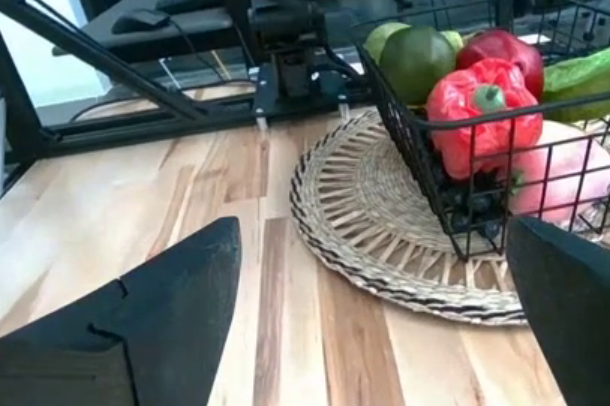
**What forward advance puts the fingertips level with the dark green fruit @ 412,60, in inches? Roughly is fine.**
Approximately 12 in.

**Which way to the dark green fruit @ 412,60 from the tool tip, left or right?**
Right.

